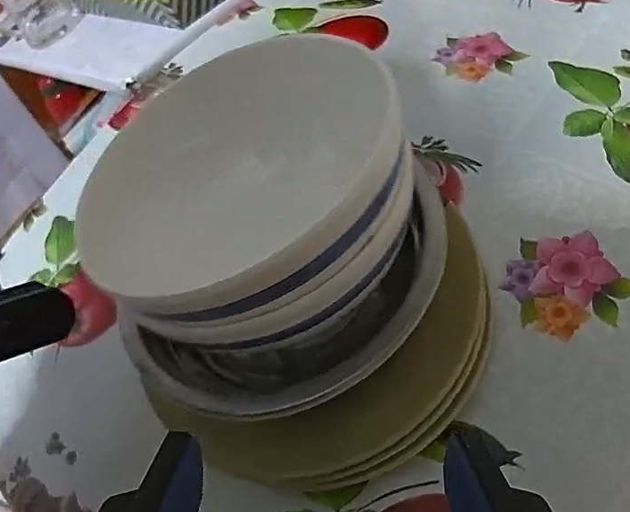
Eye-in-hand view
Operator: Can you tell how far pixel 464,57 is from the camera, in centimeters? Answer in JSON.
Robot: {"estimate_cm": 33.1}
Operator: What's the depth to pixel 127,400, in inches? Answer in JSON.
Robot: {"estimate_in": 10.0}
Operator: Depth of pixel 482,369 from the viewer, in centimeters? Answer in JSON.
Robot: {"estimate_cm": 19.8}
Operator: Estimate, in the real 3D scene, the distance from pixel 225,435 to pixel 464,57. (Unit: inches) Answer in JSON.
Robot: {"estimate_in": 10.7}
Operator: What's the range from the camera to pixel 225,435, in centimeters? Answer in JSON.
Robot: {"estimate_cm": 19.2}
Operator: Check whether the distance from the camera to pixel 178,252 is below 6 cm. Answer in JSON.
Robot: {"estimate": false}
